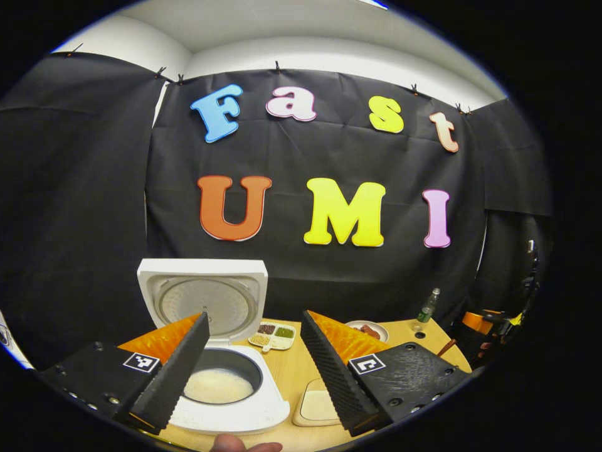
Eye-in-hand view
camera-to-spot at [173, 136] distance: 692 millimetres
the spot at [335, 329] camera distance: 115 millimetres
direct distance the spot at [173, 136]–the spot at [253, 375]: 1042 millimetres
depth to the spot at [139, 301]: 626 millimetres
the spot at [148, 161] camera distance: 671 millimetres
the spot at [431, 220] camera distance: 764 millimetres
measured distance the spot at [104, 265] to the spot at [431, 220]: 1390 millimetres
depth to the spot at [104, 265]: 476 millimetres
